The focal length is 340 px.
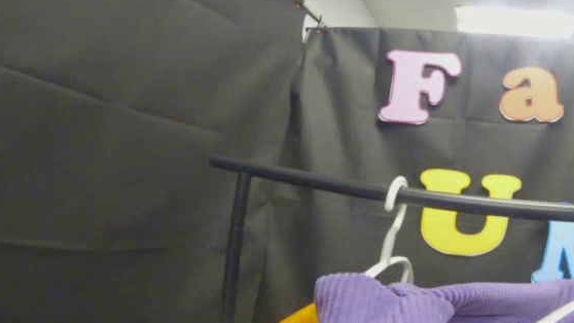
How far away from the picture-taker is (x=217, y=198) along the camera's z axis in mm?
989

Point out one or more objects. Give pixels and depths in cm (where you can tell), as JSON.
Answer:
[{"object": "black rail", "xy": [498, 205], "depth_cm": 25.7}, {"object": "white hanger", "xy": [570, 315]}, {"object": "purple ribbed garment", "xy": [395, 315]}]

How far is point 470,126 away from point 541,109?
0.892 feet

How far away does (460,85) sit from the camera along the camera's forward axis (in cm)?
100.6

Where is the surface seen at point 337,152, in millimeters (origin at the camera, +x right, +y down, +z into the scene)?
(176, -33, 1128)

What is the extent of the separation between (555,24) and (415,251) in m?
2.784

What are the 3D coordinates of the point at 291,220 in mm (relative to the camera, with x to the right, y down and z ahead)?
(12, 220, 1058)

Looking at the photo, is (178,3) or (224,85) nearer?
(178,3)

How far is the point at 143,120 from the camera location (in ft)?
2.551

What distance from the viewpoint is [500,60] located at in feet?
3.126

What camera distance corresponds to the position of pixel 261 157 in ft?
3.629

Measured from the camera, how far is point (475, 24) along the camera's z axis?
2.365 m

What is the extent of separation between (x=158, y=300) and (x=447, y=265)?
2.718 ft

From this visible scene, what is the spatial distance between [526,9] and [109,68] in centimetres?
323.3

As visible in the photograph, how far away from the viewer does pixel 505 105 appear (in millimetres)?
917

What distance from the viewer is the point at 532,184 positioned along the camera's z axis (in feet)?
2.673

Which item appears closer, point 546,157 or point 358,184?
point 358,184
